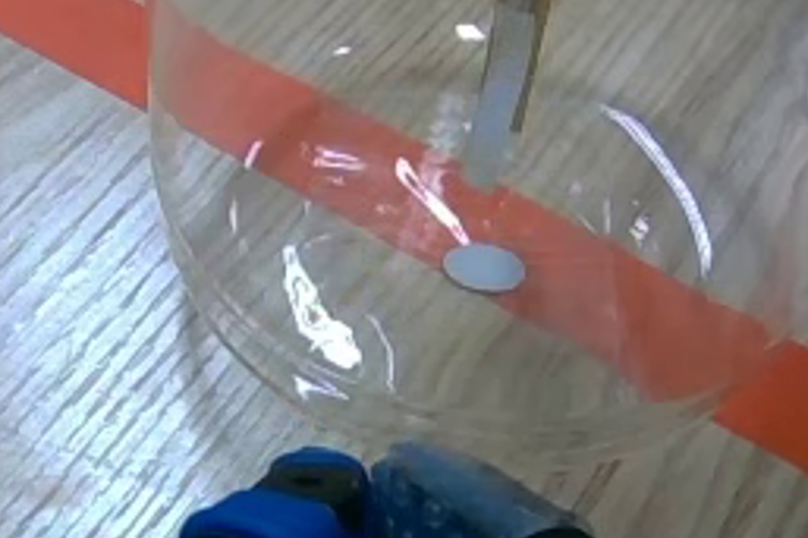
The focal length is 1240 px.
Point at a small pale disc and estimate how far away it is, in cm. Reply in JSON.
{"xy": [482, 269], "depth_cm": 18.7}
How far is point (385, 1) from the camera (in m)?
0.214
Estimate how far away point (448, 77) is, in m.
0.206
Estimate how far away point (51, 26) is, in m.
0.214
